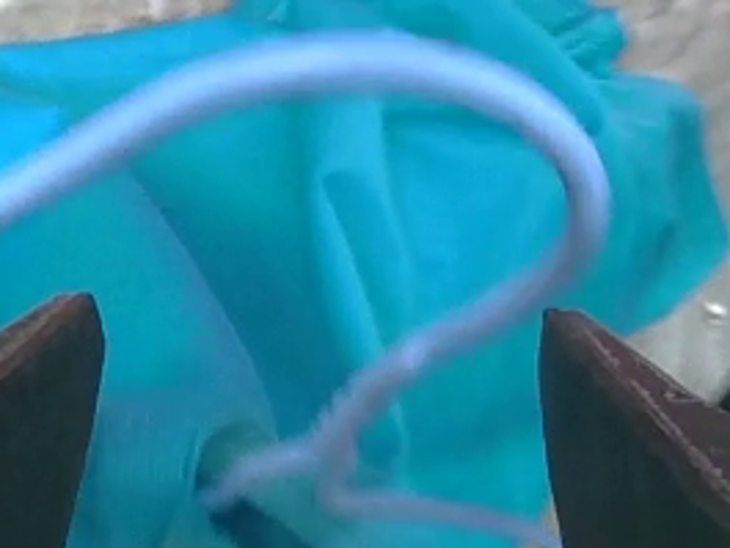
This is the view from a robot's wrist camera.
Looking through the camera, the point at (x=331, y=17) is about 35.7 centimeters away.
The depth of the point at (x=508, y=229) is 35.3 centimeters.
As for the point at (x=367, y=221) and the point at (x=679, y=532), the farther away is the point at (x=367, y=221).
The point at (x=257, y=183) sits 33.0 centimeters from the camera.
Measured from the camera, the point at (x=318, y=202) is 31.2 centimeters away.
